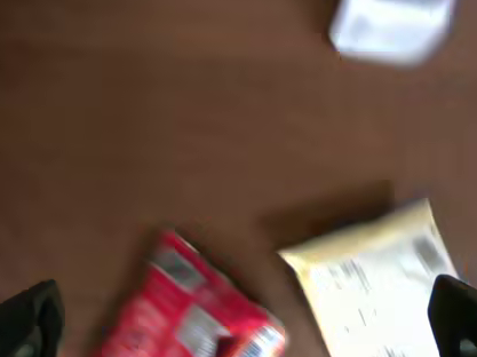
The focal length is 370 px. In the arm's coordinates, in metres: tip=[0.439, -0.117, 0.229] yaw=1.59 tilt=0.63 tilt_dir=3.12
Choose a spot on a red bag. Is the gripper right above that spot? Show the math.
Red bag: at (193, 327)
Spot straight below the gripper: (239, 250)
Error right in the picture ~ -0.033 m
Error up in the picture ~ -0.053 m
Picture right, in the arm's axes = (cos(yaw), sin(yaw)) = (cos(1.59), sin(1.59)) = (-0.019, 1.000)
Picture up, in the arm's axes = (-sin(yaw), cos(yaw)) = (-1.000, -0.019)
Move = error right * picture right + error up * picture up = -0.033 * (-0.019, 1.000) + (-0.053) * (-1.000, -0.019) = (0.054, -0.032) m
Goal = tip + move = (0.439, -0.117) + (0.054, -0.032) = (0.493, -0.149) m
Distance to move = sqrt(0.054**2 + (-0.032)**2) = 0.063 m
Lined up (within 0.02 m)? 0.063 >= 0.02, so no
